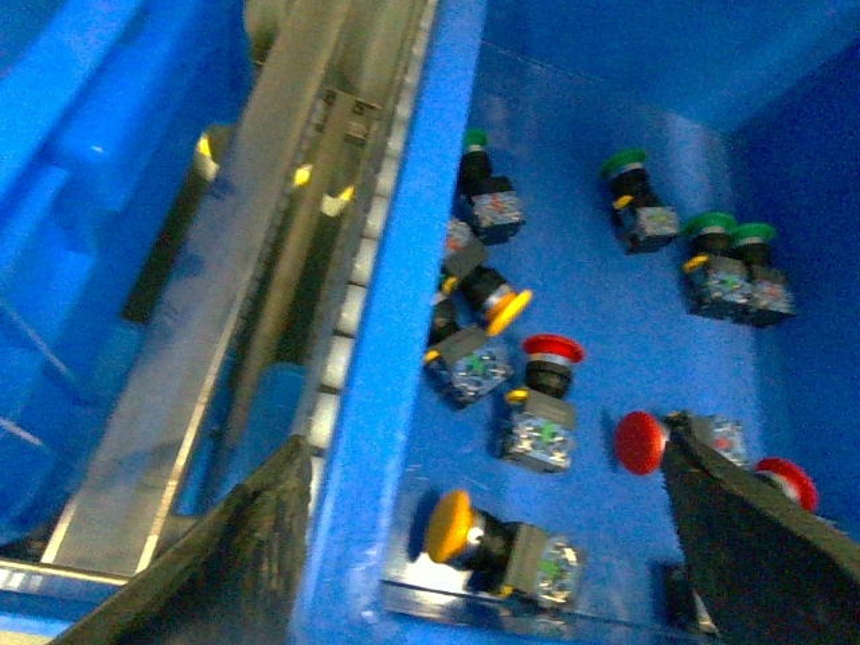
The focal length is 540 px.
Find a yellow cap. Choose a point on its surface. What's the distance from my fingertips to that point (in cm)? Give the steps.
Where the fingertips would meet: at (478, 443), depth ≈ 10.2 cm
Yellow cap: at (446, 538), depth ≈ 25.8 cm
Forward = object depth - fingertip depth = 25.8 - 10.2 = 15.6 cm
Right of the fingertips ≈ -0.2 cm
Down from the fingertips ≈ 7.9 cm
Distance = sqrt(forward^2 + right^2 + down^2) = sqrt(15.6^2 + (-0.2)^2 + 7.9^2) = 17.5 cm
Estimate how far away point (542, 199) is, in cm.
41.3
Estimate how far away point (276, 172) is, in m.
0.336
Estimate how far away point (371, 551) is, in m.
0.130
